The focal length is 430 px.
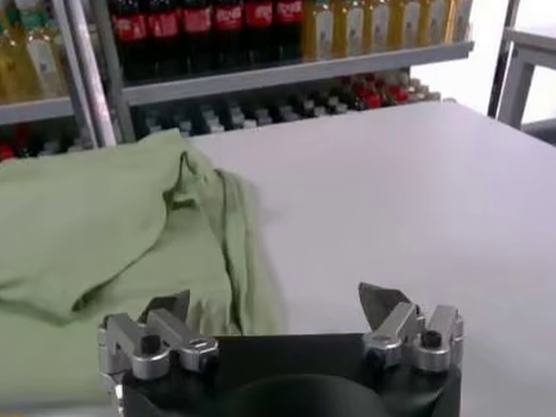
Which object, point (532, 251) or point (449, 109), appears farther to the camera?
point (449, 109)

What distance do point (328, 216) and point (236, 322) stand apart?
0.128m

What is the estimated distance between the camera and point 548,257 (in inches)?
11.74

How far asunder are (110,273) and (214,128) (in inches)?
30.99

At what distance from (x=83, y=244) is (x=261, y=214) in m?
0.142

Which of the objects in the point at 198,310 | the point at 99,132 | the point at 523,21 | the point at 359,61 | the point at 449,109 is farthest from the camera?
the point at 523,21

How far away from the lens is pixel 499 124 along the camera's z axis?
1.600ft

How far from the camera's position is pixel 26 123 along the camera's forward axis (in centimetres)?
109.7

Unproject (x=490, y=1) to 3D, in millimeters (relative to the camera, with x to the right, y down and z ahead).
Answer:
(797, -773, 1606)

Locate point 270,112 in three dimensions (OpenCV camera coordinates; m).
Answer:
(-0.022, -0.268, 1.203)

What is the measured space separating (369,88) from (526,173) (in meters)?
0.916

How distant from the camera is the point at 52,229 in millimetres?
346

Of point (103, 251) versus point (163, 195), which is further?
point (163, 195)

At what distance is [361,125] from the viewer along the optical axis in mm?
501

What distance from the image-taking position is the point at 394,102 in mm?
1166

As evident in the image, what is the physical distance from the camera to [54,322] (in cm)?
26.1

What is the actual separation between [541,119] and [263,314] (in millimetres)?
2423

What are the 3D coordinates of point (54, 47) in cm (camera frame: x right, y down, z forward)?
(-47.0, -33.9, 87.9)

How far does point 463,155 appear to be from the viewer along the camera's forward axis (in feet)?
1.416

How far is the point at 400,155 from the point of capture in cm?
43.7

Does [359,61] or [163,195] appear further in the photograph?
[359,61]

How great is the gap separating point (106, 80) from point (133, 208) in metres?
0.622

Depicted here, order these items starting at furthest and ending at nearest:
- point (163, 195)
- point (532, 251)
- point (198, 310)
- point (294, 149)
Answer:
point (294, 149) > point (163, 195) > point (532, 251) > point (198, 310)
